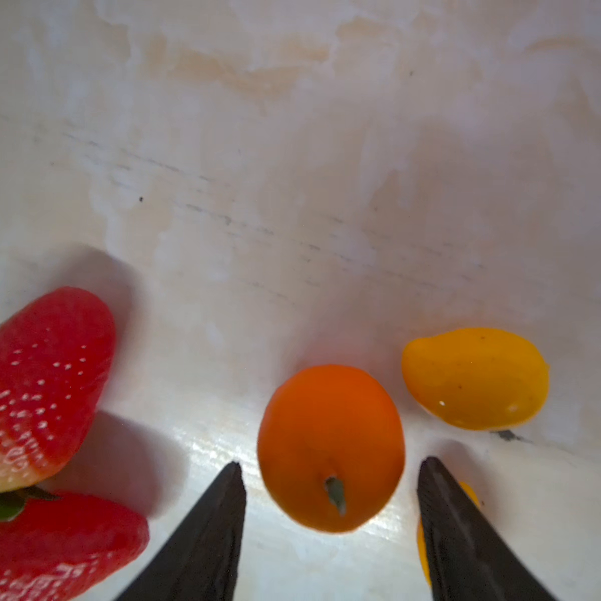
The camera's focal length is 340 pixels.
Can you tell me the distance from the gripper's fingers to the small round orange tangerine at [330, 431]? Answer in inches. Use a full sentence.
From the fingertips, the distance to the small round orange tangerine at [330, 431] comes to 0.8 inches.
